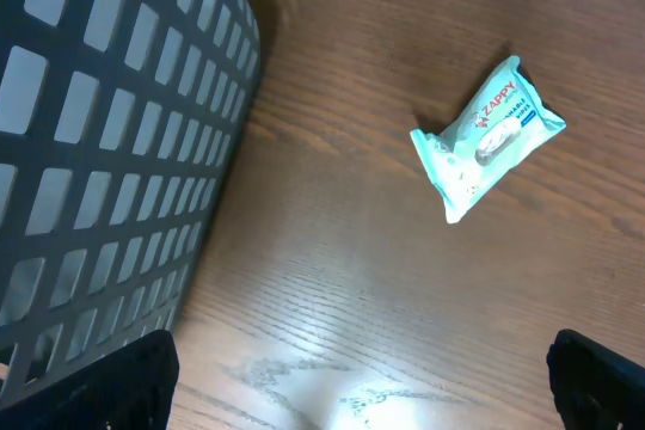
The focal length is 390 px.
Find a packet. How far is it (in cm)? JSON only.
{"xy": [505, 124], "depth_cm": 29.6}
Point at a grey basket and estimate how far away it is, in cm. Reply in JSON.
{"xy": [115, 79], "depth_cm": 15.8}
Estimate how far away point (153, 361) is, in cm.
8.9
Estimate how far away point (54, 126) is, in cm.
13.4
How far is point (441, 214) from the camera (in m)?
0.341
